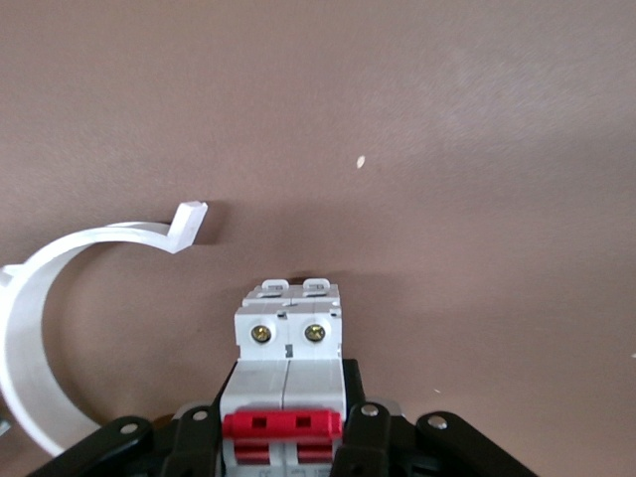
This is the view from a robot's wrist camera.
1. Is the clip at x=27, y=316 located more distant from the camera compared to the breaker at x=289, y=363?
A) Yes B) No
A
2. Is pixel x=279, y=427 located more distant from the camera compared to pixel x=519, y=226?
A) Yes B) No
B
3. How far from the camera would you say pixel x=214, y=146 is?
A) 20.6 inches B) 11.7 inches C) 6.7 inches D) 3.8 inches
C
4. I'm wondering how far the breaker at x=289, y=363 is from the clip at x=27, y=316.
A) 2.8 inches B) 5.2 inches C) 1.5 inches D) 9.7 inches
B
5. dist pixel x=122, y=343 to pixel x=279, y=427?
A) 4.6 inches B) 7.5 inches
A
6. Give me the depth of pixel x=474, y=170.
A) 3.2 inches B) 6.6 inches
B
7. Camera-to-pixel x=122, y=343 range?
A) 7.3 inches B) 20.6 inches C) 12.3 inches D) 4.3 inches
A
